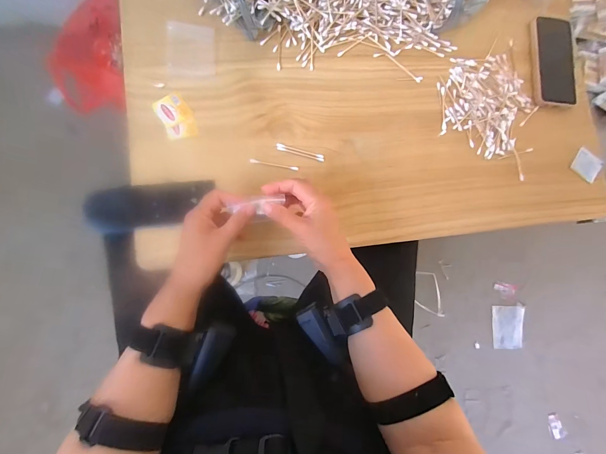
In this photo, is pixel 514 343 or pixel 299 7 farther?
pixel 514 343

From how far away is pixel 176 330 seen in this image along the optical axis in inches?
11.16

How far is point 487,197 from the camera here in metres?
0.49

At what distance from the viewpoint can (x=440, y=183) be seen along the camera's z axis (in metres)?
0.48

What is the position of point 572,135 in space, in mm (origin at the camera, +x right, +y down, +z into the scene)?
(479, -164, 528)

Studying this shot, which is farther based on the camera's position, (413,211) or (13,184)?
(13,184)

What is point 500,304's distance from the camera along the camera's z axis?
1.07m

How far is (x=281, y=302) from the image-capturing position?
0.49 metres

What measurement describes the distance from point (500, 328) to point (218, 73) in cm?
122.4

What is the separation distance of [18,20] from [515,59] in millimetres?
1271

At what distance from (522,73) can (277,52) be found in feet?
1.43

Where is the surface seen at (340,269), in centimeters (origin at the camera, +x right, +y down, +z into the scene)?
(4.1, 4.6, 31.3)

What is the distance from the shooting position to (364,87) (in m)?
0.47

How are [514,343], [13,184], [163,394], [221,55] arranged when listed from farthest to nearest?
[514,343]
[13,184]
[221,55]
[163,394]

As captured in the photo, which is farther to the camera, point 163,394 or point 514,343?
point 514,343

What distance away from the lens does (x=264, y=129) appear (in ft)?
1.41

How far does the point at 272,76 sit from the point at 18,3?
932mm

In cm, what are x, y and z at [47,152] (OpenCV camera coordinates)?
(-89.8, -26.1, 99.8)

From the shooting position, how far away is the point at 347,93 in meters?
0.46

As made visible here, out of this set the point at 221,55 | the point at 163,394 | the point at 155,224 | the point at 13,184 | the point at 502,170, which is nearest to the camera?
the point at 163,394

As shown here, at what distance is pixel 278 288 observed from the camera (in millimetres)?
890

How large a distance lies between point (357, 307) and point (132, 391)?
22.4 cm

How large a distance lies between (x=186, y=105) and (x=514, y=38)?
0.58 meters
